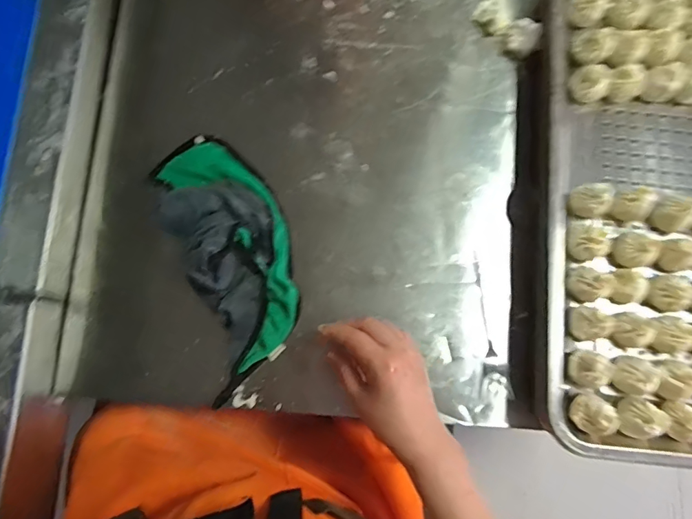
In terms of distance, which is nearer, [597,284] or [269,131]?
[597,284]

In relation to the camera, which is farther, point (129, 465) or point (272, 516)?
point (129, 465)

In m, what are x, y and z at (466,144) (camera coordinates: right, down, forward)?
(0.149, -0.143, 0.573)

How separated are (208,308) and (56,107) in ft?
0.936

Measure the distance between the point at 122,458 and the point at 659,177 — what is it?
0.694 meters

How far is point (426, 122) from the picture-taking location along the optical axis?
579 millimetres

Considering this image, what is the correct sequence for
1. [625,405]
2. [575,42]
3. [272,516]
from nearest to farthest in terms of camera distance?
[272,516], [625,405], [575,42]

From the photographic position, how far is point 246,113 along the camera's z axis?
0.562 m

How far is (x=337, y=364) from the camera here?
0.438 meters

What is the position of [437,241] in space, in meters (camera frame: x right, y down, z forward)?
(0.109, -0.021, 0.547)

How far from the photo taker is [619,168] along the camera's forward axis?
0.539 metres

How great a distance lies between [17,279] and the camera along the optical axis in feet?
1.515

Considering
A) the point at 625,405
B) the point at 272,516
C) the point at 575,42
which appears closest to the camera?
the point at 272,516

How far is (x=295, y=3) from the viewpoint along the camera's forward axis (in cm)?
58.9

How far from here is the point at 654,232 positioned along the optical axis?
0.529 m

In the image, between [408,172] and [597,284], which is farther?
[408,172]

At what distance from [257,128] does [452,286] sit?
1.003ft

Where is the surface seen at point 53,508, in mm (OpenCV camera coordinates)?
(-340, 289, 509)

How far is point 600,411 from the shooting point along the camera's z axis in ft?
1.474

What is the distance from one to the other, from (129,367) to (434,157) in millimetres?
439

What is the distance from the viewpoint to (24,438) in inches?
18.09

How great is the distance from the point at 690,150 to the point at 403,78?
0.346m

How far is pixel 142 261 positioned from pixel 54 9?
315 millimetres
